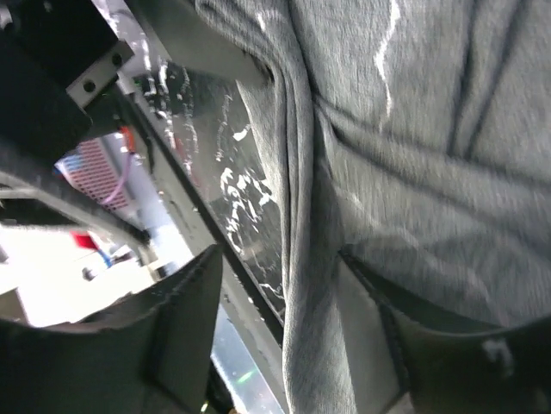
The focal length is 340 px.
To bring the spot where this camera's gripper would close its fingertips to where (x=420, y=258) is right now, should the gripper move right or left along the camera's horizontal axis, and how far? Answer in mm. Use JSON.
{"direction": "right", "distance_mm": 46}

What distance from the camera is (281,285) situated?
25.2 cm

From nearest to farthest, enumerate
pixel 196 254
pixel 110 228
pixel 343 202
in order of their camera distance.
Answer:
pixel 110 228, pixel 343 202, pixel 196 254

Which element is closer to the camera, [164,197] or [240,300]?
[240,300]

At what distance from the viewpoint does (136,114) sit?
16.17 inches

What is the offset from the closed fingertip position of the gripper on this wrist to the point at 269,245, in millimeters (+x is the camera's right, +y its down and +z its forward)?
(-5, 5, 89)

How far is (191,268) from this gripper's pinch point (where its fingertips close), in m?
0.045

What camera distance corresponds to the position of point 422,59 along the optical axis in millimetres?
84

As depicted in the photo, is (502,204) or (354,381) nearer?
(502,204)

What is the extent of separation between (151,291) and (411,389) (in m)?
0.068

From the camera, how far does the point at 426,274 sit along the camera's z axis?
10.5 cm

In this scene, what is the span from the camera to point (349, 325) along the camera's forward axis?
0.383ft

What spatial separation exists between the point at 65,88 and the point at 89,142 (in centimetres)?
69.1

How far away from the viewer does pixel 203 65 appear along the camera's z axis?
0.150 meters

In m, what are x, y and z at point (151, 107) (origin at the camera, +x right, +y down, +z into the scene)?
(-0.130, -0.105, 0.342)

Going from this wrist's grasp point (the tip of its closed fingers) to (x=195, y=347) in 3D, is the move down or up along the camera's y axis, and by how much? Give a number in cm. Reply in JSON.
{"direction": "down", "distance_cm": 2.3}

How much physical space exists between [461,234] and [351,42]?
63mm

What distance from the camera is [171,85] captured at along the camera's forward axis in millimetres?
270

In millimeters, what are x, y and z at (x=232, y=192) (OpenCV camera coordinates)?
(-35, -14, 255)

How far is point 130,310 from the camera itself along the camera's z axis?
0.258ft

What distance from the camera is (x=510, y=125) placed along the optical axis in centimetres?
7.8

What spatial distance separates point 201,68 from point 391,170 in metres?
0.101

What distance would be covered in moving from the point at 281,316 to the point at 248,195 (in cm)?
11.0

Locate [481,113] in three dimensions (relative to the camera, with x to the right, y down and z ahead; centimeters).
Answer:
(4.9, -2.4, 8.1)

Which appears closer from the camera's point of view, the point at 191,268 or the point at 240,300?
the point at 191,268

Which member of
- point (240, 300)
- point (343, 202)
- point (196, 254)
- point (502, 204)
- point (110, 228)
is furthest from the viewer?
point (196, 254)
